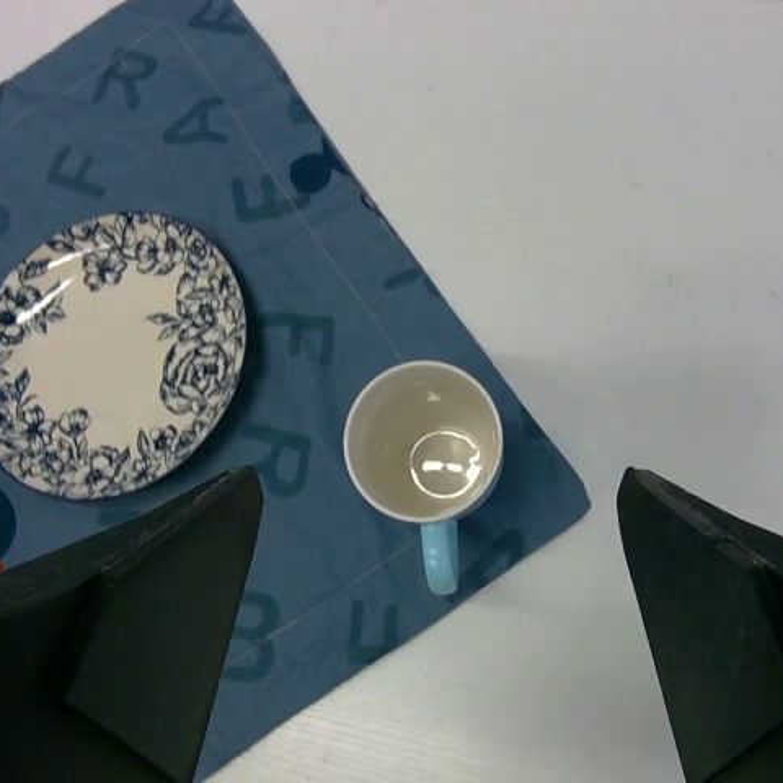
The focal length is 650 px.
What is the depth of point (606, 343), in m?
0.429
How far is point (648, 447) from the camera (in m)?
0.408
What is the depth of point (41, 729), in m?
0.070
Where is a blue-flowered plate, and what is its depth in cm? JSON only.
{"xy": [108, 349], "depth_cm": 47.0}
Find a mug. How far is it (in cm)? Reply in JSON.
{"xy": [424, 424], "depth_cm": 40.9}
